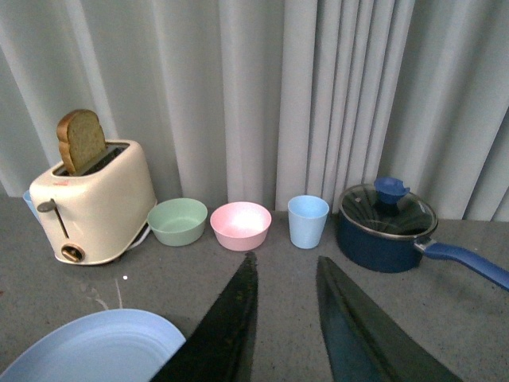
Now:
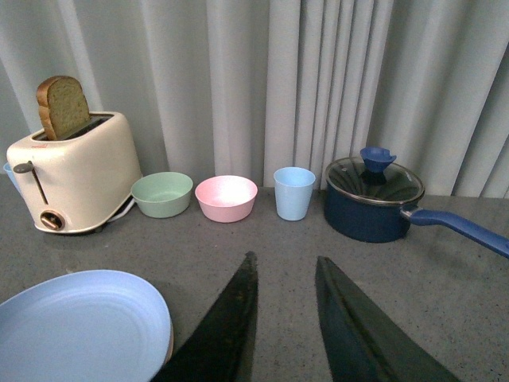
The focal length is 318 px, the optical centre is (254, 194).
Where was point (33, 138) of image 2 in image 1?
[54, 172]
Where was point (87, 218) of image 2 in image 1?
[106, 250]
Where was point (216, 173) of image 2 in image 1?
[229, 198]
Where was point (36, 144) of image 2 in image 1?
[57, 181]
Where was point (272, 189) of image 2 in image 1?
[285, 215]
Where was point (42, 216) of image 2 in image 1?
[63, 249]
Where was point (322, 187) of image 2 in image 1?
[334, 211]
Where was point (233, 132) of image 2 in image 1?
[246, 159]
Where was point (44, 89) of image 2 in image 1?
[64, 125]
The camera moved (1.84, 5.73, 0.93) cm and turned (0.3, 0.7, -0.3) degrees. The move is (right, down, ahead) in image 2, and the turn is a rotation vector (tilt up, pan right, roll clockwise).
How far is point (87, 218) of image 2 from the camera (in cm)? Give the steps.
In image 1: (106, 250)
Lens distortion: small
With the camera's turn undone = (106, 250) rotated by (-0.3, -0.7, 0.3) degrees = (101, 251)
Disparity in y = 251 - 218 = 33 px
Pixels from centre = 251 - 194 = 57 px
Depth = (focal length * move down - pixels from centre * move ahead) / disparity = (318 * 5.73 - 57 * 0.93) / 33 = (1822.14 - 53.01) / 33 = 1769.13 / 33 = 53.6 cm
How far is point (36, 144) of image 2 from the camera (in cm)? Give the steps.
In image 1: (57, 181)
Lens distortion: small
With the camera's turn undone = (57, 181) rotated by (-0.3, -0.7, 0.3) degrees = (52, 182)
Disparity in y = 182 - 144 = 38 px
Pixels from centre = 182 - 194 = -12 px
Depth = (focal length * move down - pixels from centre * move ahead) / disparity = (318 * 5.73 - (-12) * 0.93) / 38 = (1822.14 - (-11.16)) / 38 = 1833.3 / 38 = 48.2 cm
